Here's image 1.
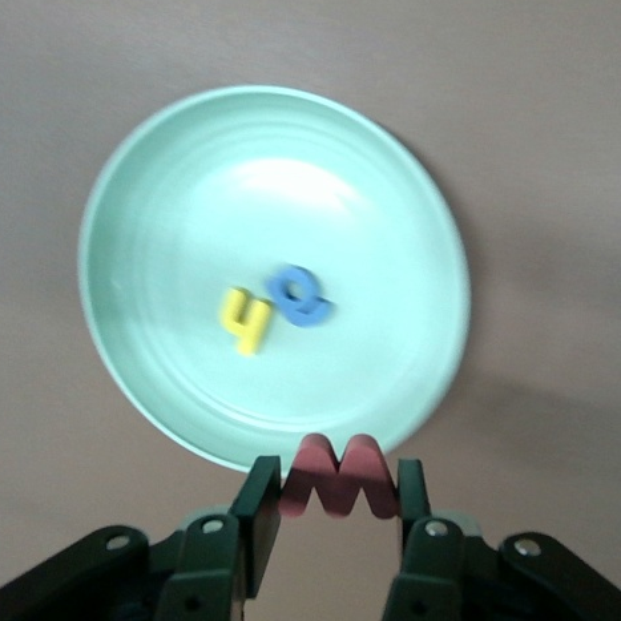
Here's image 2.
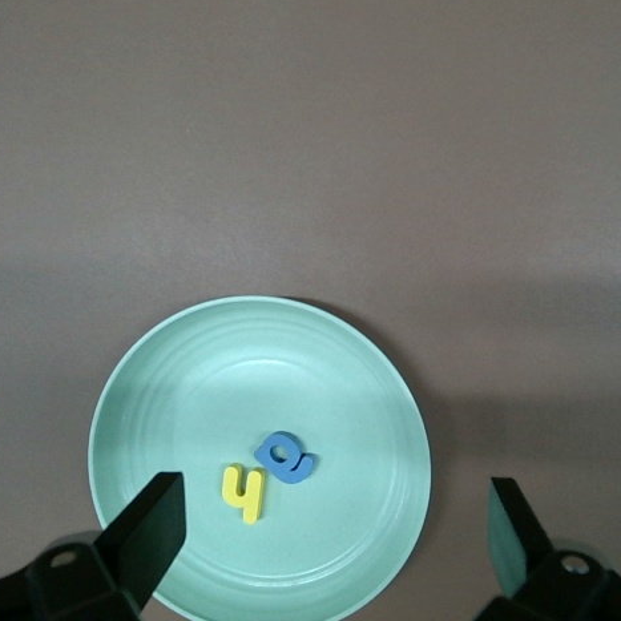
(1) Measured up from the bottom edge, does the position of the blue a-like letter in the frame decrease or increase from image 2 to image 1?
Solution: increase
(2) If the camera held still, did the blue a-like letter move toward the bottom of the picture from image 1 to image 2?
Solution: yes
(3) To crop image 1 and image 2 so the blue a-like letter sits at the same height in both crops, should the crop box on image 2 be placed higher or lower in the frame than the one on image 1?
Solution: lower
